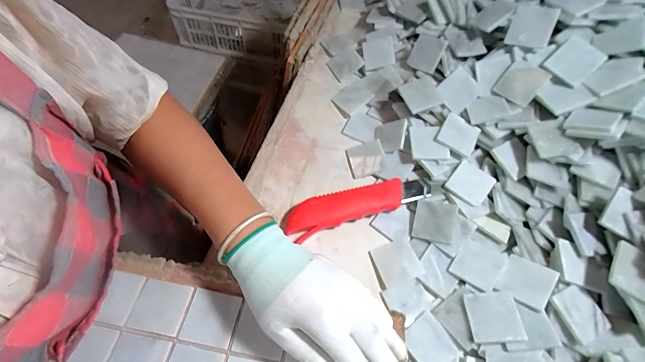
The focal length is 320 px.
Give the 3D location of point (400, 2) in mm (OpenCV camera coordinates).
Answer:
(131, -299, 540)

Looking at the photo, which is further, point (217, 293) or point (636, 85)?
point (636, 85)

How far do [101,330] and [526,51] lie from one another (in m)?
0.589

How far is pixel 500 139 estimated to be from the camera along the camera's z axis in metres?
0.432

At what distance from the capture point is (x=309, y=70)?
53.5 cm

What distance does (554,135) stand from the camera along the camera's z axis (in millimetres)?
393

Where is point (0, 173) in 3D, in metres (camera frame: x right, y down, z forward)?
(-0.186, -0.004, 0.186)

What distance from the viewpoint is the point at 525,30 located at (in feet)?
1.361

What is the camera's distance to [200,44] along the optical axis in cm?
112.7

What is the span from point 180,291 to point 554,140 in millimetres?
459

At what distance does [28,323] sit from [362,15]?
2.092 ft

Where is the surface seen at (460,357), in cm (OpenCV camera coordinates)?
(14.4, 18.4, 33.6)

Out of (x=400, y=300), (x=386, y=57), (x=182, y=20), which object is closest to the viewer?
(x=400, y=300)

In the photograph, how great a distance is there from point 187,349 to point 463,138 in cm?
39.5

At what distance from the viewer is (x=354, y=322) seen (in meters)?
0.264

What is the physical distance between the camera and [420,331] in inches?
13.56

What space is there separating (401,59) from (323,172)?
236 mm

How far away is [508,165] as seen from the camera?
0.418m

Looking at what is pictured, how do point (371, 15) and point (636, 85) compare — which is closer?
point (636, 85)

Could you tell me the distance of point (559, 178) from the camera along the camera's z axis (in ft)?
1.293

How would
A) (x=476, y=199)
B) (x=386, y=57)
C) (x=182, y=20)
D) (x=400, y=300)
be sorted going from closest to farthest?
(x=400, y=300)
(x=476, y=199)
(x=386, y=57)
(x=182, y=20)

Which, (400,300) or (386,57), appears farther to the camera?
(386,57)

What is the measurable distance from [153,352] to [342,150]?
31.8cm
